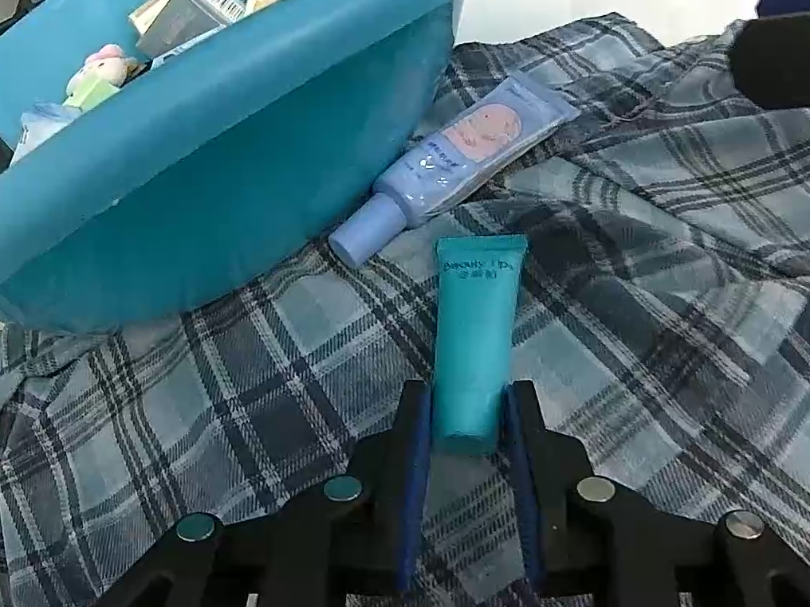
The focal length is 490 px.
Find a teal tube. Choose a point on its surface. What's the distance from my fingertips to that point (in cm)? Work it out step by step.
Where the fingertips would meet: pixel (467, 396), depth ≈ 13.1 cm
Teal tube: pixel (479, 272), depth ≈ 13.8 cm
Forward = object depth - fingertip depth = 13.8 - 13.1 = 0.7 cm
Right of the fingertips ≈ 0.3 cm
Down from the fingertips ≈ -3.4 cm
Distance = √(forward² + right² + down²) = √(0.7² + 0.3² + (-3.4)²) = 3.5 cm
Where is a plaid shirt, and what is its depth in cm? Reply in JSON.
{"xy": [785, 315], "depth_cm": 12.0}
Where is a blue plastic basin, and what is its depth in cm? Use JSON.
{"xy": [174, 193], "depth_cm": 9.1}
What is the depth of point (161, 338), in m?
0.150
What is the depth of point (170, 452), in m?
0.127
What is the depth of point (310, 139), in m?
0.111
